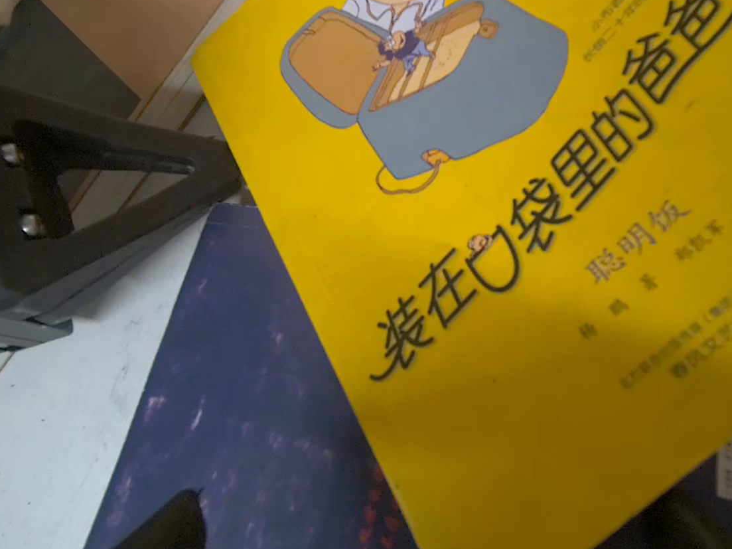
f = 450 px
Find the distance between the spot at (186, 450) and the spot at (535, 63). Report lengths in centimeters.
15.0 centimeters.

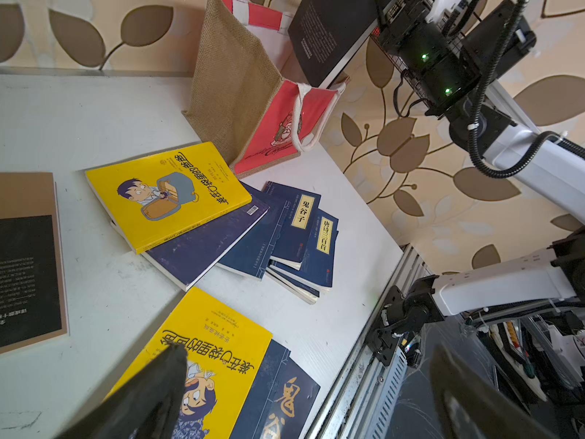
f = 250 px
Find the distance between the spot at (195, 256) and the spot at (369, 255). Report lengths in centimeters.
44.7 centimeters.

